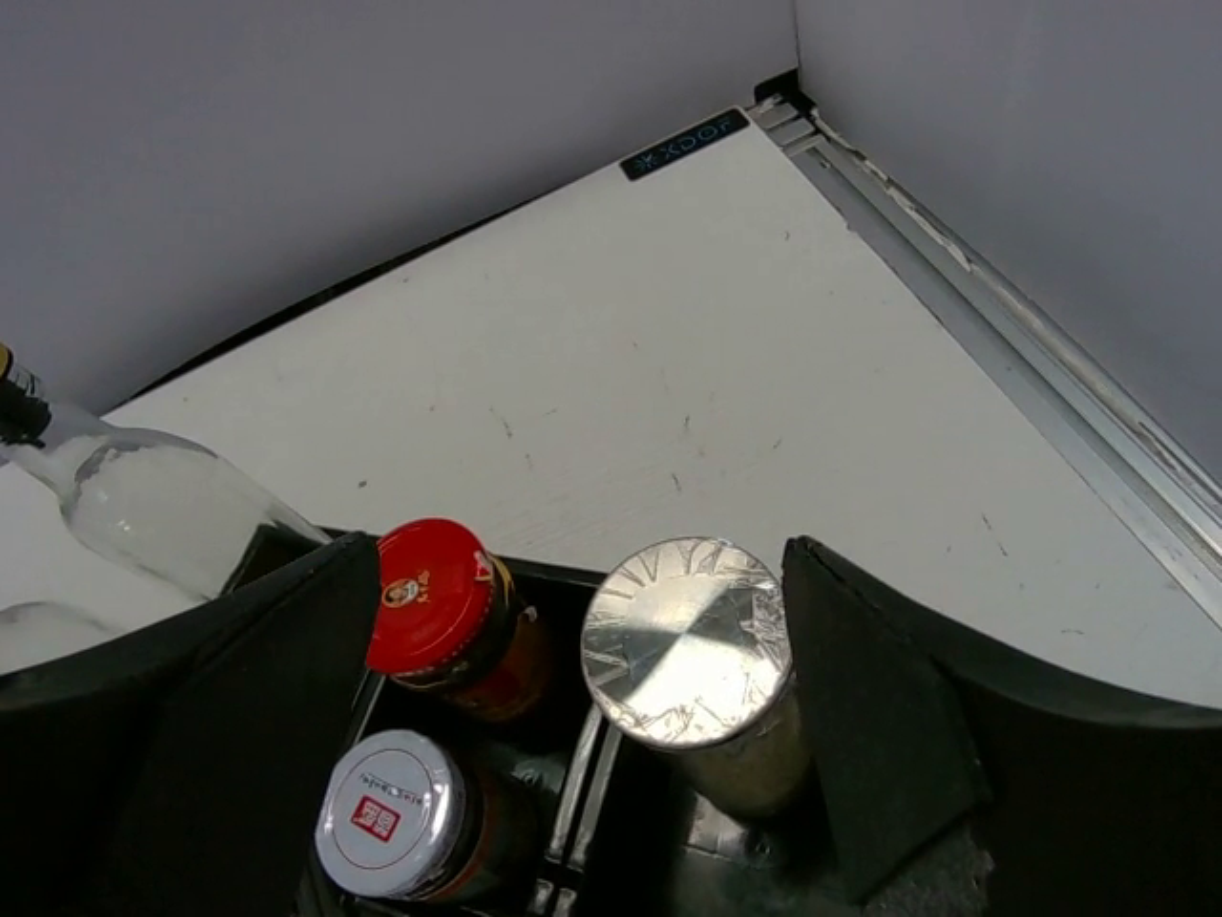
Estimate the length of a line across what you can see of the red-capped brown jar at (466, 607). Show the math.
Physical size: about 6.1 cm
Edge pixels: (430, 690), (490, 554)
Size in the image = sqrt((490 - 430)^2 + (690 - 554)^2) = 149 px
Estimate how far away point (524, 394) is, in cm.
52.9
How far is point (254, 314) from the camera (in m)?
0.703
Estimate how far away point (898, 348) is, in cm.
45.5
